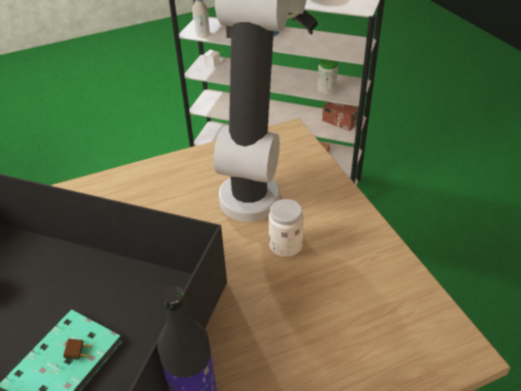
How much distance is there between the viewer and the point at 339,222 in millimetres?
1236

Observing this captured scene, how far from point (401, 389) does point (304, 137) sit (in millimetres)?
742

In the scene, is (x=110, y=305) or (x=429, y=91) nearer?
(x=110, y=305)

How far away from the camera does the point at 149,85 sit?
3155mm

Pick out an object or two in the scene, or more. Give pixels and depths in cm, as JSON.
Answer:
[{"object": "jar", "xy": [286, 227], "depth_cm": 110.0}, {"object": "bottle", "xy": [184, 347], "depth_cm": 76.9}]

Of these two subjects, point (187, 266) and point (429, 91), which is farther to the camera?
point (429, 91)

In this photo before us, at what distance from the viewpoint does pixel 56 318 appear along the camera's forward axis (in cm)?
106.0

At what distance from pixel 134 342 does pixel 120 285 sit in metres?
0.145

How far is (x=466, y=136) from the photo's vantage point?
2725 mm

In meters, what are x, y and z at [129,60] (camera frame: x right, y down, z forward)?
(-0.814, -0.839, 3.381)

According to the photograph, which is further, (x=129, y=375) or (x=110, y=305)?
(x=110, y=305)

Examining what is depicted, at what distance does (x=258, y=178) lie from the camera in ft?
3.832

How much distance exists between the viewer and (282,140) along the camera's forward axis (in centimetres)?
146.9

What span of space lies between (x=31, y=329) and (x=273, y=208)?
1.726 ft

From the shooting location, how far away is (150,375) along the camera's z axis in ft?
2.699

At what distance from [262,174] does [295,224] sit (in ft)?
0.433

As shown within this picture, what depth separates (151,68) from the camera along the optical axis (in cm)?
330.7

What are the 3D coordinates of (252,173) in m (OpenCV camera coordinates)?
(-0.016, -0.048, 1.156)
